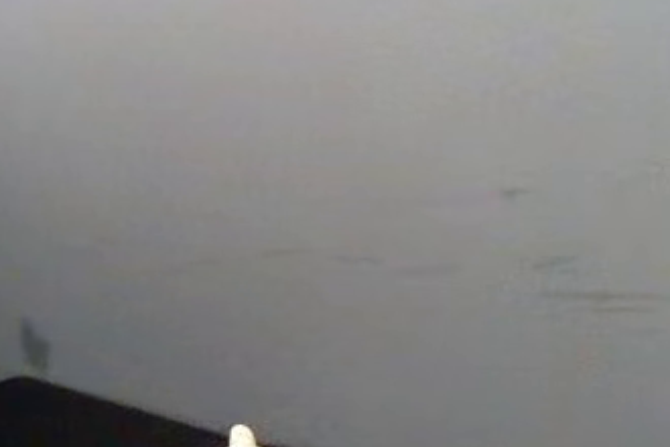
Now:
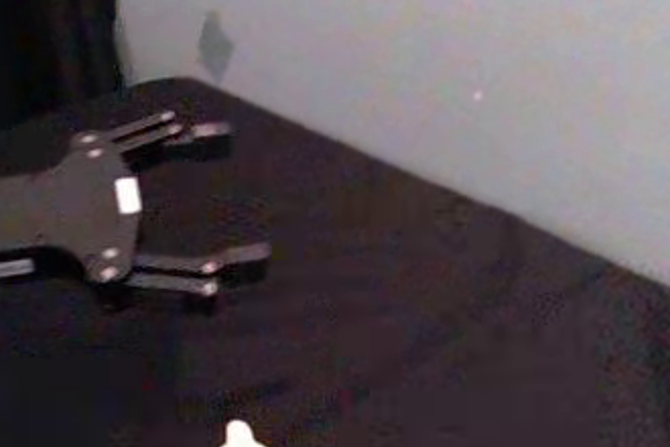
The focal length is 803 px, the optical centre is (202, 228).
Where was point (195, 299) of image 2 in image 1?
out of view
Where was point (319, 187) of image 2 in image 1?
out of view
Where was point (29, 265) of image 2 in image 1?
out of view
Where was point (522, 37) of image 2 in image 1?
[240, 315]
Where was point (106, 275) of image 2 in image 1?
out of view
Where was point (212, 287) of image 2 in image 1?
out of view
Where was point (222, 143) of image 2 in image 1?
out of view
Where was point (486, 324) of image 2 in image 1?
out of view
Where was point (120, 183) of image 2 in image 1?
out of view
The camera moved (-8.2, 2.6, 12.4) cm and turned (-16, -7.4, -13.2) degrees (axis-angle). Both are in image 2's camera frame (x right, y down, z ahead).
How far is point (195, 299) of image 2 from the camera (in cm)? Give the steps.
Same point in image 1: out of view, so can't triangulate
Depth by eye ≈ 33.1 cm
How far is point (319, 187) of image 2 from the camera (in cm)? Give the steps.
Same point in image 1: out of view, so can't triangulate
Depth by eye ≈ 60.9 cm
